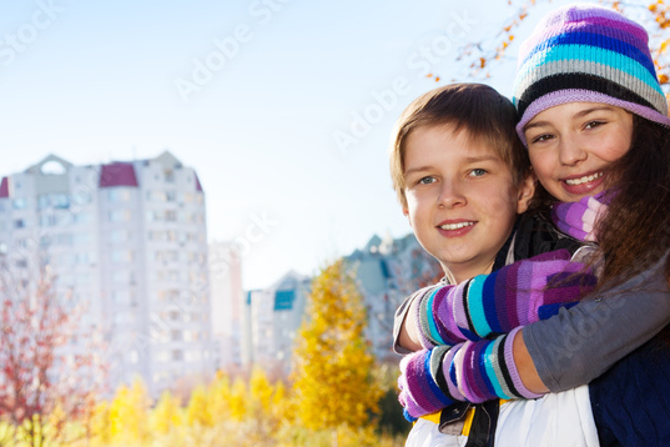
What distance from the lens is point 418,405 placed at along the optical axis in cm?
203

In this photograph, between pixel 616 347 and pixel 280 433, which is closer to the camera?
pixel 616 347

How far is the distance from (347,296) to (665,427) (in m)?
20.2

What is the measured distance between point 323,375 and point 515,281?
19231mm

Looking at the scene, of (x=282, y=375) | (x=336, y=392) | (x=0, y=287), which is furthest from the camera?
(x=282, y=375)

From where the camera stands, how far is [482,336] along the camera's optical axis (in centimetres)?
197

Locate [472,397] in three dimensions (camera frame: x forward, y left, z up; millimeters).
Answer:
(1893, -305, -388)

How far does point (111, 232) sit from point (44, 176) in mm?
7025

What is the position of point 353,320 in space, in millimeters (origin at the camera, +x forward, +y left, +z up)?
(21398, -466, -2430)

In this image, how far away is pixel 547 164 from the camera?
84.9 inches

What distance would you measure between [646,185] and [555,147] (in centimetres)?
26

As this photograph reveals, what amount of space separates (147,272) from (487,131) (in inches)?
2780

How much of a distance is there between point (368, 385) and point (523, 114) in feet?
65.1

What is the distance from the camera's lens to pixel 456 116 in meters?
2.20

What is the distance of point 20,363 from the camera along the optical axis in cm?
1301

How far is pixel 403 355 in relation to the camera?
251 cm

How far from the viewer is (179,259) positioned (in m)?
72.0

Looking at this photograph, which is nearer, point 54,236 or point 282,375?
point 282,375

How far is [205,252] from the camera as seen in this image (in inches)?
2896

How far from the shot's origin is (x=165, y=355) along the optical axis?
69999 mm

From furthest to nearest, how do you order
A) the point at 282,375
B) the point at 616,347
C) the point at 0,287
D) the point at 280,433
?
the point at 282,375 → the point at 280,433 → the point at 0,287 → the point at 616,347

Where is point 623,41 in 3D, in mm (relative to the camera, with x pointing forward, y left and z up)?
(2191, -719, 451)
